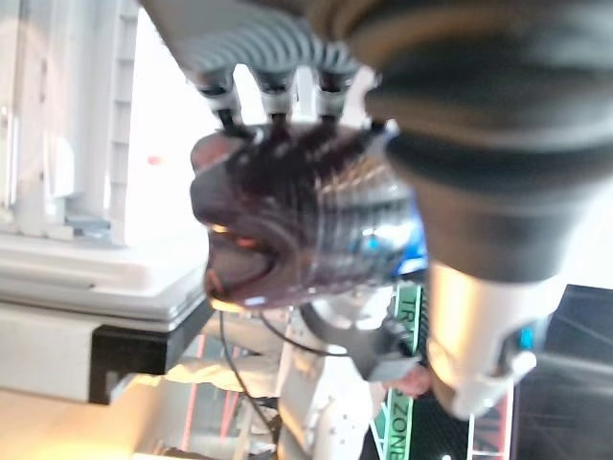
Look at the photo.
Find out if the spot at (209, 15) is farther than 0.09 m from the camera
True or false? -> False
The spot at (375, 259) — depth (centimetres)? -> 10.1 cm
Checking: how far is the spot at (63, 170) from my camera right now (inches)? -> 8.7 in
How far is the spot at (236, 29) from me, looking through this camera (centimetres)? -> 6.7 cm
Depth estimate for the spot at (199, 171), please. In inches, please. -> 3.9 in
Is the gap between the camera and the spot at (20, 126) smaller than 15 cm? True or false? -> False
